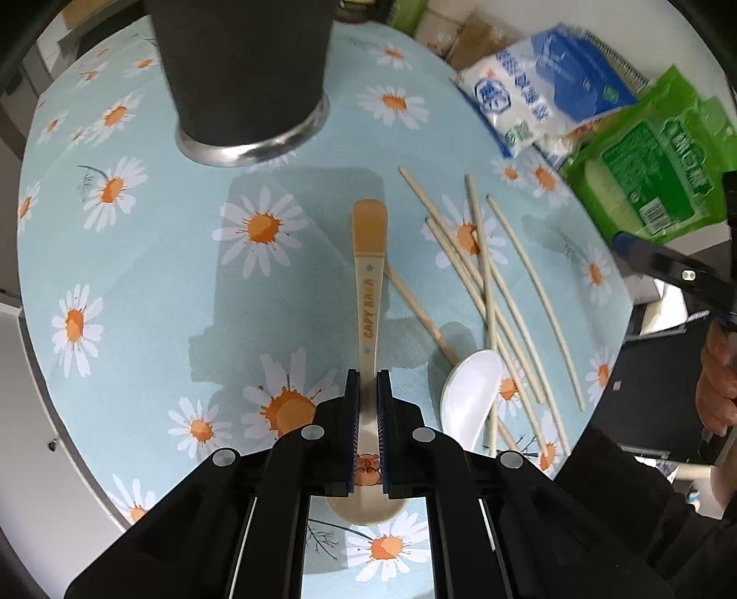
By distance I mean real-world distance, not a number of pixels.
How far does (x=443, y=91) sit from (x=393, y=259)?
0.653ft

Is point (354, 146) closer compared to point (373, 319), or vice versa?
point (373, 319)

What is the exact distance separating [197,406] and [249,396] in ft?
0.10

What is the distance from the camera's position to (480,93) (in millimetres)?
197

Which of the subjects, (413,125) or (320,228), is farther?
(413,125)

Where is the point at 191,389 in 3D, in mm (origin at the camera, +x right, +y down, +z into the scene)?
(-94, 43, 125)

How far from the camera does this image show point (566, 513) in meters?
0.04

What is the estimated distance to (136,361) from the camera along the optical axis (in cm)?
11.8

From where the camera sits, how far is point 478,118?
0.21m

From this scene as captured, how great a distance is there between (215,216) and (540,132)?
0.28m

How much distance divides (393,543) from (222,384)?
5.49 inches

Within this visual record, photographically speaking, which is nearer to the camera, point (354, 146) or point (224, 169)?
point (224, 169)

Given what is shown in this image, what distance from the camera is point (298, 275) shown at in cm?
15.0

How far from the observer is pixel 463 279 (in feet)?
0.56

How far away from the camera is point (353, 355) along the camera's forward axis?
14.9 centimetres

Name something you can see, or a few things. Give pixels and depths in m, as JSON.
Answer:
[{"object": "daisy-print counter", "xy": [137, 286], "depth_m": 0.125}]

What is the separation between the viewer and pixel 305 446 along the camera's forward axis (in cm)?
7.2

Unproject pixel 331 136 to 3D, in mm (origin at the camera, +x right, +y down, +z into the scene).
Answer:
(-27, -120, 172)
